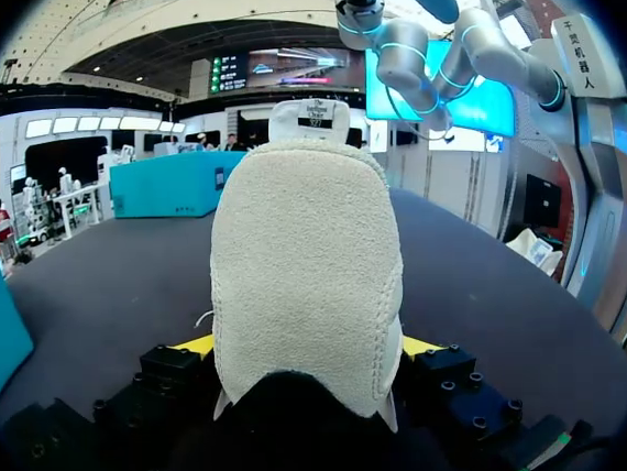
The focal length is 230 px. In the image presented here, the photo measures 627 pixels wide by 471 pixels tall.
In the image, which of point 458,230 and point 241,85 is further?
point 241,85

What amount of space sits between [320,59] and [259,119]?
2.17 metres

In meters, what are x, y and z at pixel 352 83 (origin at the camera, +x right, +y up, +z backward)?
(0.909, 3.525, -4.493)

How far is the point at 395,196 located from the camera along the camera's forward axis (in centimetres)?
77.8

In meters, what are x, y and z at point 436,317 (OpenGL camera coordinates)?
(0.108, -0.070, -0.174)

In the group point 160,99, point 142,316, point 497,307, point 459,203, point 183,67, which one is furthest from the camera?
point 160,99

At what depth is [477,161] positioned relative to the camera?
2900 millimetres

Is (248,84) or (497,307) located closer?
(497,307)

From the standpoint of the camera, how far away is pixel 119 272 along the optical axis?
21.4 cm

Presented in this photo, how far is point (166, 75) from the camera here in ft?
14.79

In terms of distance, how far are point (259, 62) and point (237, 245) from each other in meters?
6.30

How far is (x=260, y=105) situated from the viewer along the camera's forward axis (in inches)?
202.93

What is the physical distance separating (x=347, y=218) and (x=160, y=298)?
0.20 metres

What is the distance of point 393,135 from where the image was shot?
16.152 ft

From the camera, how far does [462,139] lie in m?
3.19

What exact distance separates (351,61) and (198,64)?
13.646 feet

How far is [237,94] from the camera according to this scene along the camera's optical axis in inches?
198.43

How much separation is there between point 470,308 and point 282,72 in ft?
19.66

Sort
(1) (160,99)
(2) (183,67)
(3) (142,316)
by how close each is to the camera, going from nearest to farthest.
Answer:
(3) (142,316) → (2) (183,67) → (1) (160,99)

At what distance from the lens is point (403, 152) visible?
496.8cm

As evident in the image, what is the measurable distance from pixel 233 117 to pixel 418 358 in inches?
253.85

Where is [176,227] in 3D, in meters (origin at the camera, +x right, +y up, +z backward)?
(-0.260, 0.018, -0.389)

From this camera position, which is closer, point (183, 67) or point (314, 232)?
point (314, 232)
